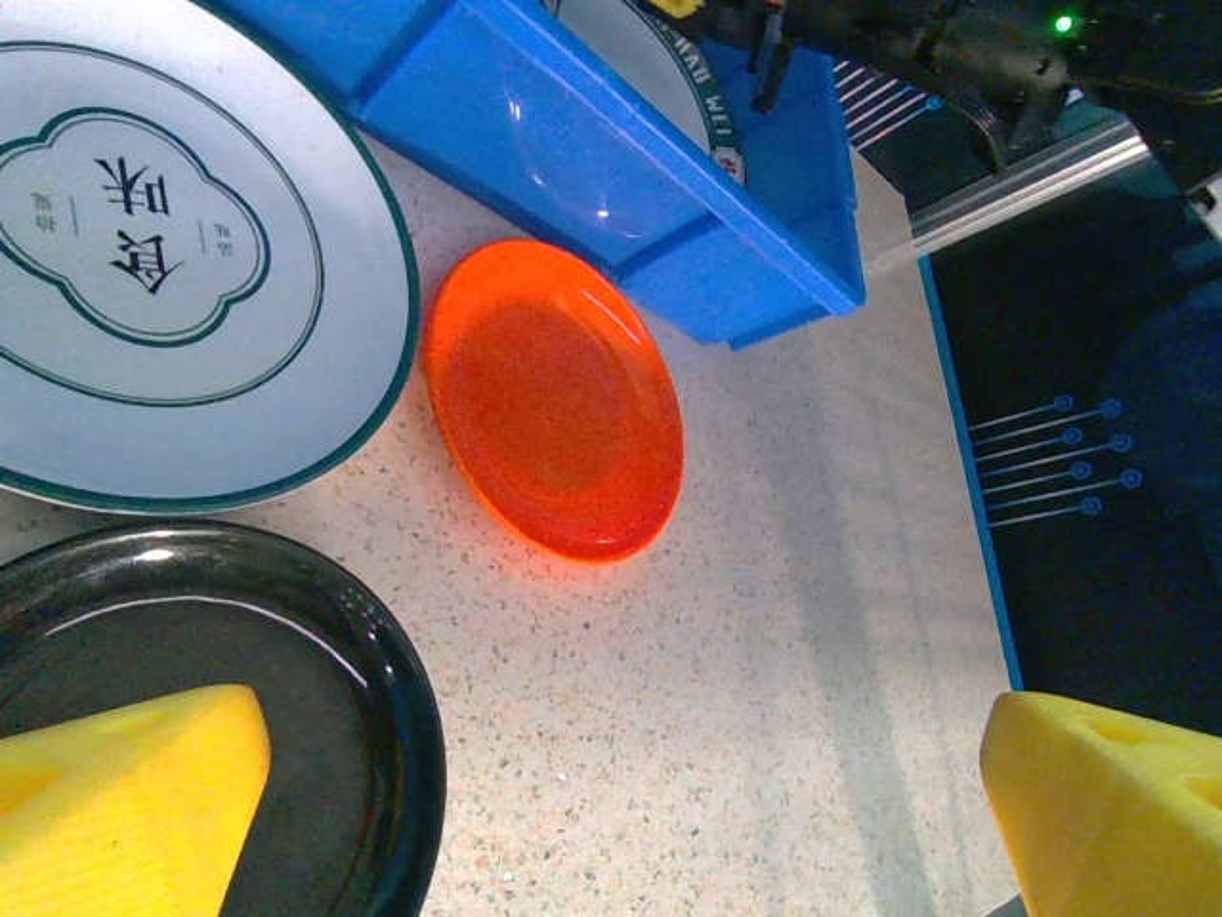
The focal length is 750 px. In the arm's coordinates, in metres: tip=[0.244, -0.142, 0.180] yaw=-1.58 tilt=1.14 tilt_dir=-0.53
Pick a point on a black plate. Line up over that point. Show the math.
Black plate: pixel (125, 616)
Spot straight below the gripper: (167, 759)
Gap right in the picture ≈ -0.021 m
Gap up in the picture ≈ 0.034 m
Picture right, in the arm's axes = (cos(yaw), sin(yaw)) = (cos(-1.58), sin(-1.58)) = (-0.009, -1.000)
Picture up, in the arm's axes = (-sin(yaw), cos(yaw)) = (1.000, -0.009)
Move = gap right × picture right + gap up × picture up = -0.021 × (-0.009, -1.000) + 0.034 × (1.000, -0.009) = (0.034, 0.021) m
Goal = tip + move = (0.244, -0.142) + (0.034, 0.021) = (0.278, -0.121) m
Length of the move = √(0.034² + 0.021²) = 0.040 m
Lined up to begin with (within 0.02 m)? 0.040 ≥ 0.02, so no
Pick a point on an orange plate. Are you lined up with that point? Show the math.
Orange plate: pixel (548, 381)
Spot straight below the gripper: (167, 759)
Gap right in the picture ≈ 0.121 m
Gap up in the picture ≈ 0.167 m
Picture right, in the arm's axes = (cos(yaw), sin(yaw)) = (cos(-1.58), sin(-1.58)) = (-0.009, -1.000)
Picture up, in the arm's axes = (-sin(yaw), cos(yaw)) = (1.000, -0.009)
Move = gap right × picture right + gap up × picture up = 0.121 × (-0.009, -1.000) + 0.167 × (1.000, -0.009) = (0.166, -0.123) m
Goal = tip + move = (0.244, -0.142) + (0.166, -0.123) = (0.410, -0.265) m
Length of the move = √(0.166² + (-0.123)²) = 0.207 m
Lined up (within 0.02 m)? 0.207 ≥ 0.02, so no
